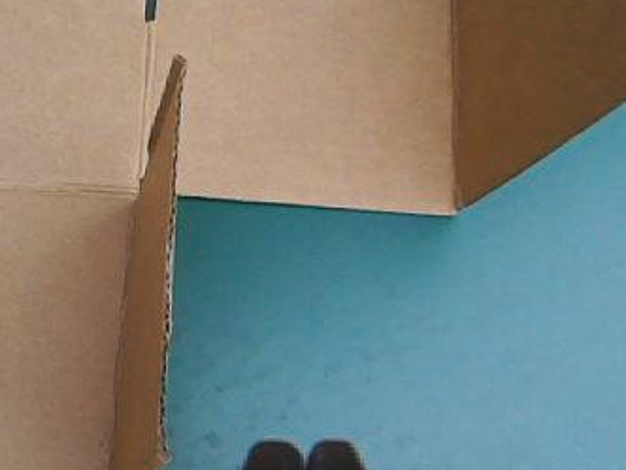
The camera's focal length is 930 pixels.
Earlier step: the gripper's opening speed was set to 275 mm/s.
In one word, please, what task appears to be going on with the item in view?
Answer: Folding
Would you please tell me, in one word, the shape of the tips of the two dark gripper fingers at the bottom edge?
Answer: Rounded
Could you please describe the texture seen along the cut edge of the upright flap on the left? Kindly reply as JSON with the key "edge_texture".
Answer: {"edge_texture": "corrugated"}
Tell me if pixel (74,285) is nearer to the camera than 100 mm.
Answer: no
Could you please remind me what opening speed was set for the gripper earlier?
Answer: It was 275 mm/s.
